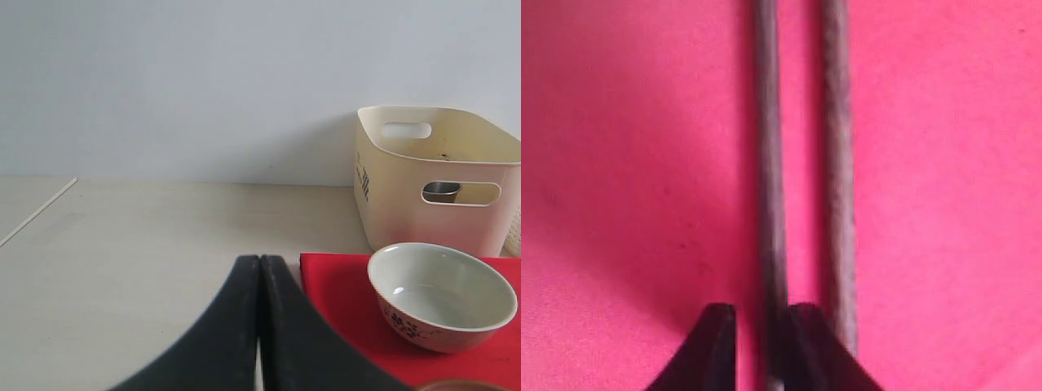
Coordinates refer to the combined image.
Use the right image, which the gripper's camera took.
Question: Distance from the jaw tips to the dark chopsticks near column 764, row 109 along the approach axis?
(A) 4.9 cm (B) 1.6 cm (C) 2.8 cm
Answer: (C)

Question: As seen by the hand camera, should the hand move up or down to line up on the dark chopsticks near column 764, row 109?
(A) down (B) up
Answer: (B)

Question: Relative to my fingertips, how far to the side is the dark chopsticks near column 764, row 109 in centimetres?
Answer: 0.2 cm to the right.

